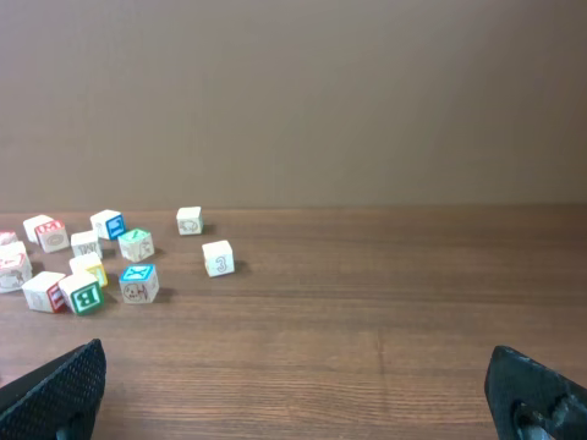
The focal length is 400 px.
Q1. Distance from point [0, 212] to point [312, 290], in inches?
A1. roughly 22.1 inches

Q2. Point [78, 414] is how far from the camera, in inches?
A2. I'd estimate 3.3 inches.

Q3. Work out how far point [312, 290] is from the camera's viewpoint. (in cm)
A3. Around 43.3 centimetres.

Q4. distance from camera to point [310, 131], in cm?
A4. 59.1 centimetres or so.

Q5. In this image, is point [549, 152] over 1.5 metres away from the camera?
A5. nope

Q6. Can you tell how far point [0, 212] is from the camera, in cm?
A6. Around 65.6 centimetres.

